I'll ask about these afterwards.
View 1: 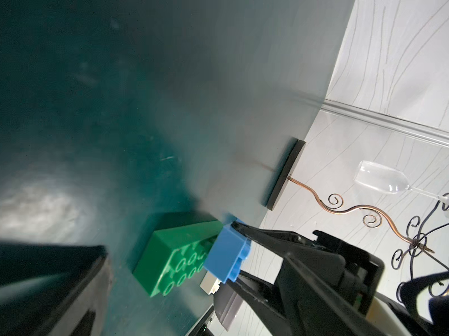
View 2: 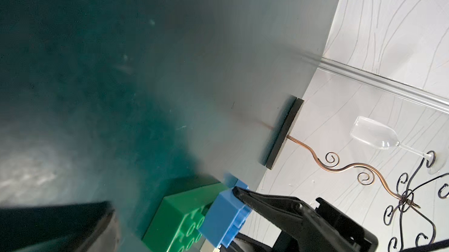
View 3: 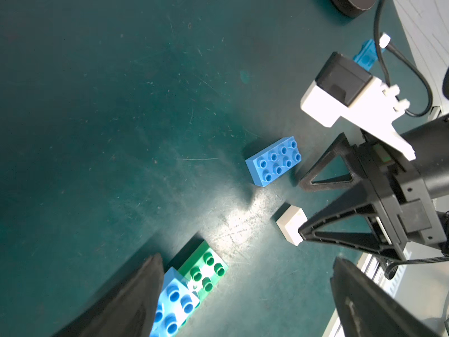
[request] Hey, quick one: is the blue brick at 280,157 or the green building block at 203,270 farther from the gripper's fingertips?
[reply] The blue brick.
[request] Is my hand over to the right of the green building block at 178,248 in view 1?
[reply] Yep.
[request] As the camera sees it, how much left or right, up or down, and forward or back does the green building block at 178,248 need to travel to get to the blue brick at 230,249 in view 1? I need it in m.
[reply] Right 0.04 m, down 0.01 m, forward 0.02 m.
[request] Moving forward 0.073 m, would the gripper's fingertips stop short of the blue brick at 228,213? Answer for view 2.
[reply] Nope.
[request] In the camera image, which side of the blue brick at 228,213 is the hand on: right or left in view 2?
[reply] Left.
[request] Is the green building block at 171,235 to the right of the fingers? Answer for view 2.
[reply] Nope.
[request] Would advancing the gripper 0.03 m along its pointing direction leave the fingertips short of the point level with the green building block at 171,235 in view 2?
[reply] Nope.
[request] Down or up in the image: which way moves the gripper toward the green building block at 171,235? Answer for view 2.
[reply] Down.
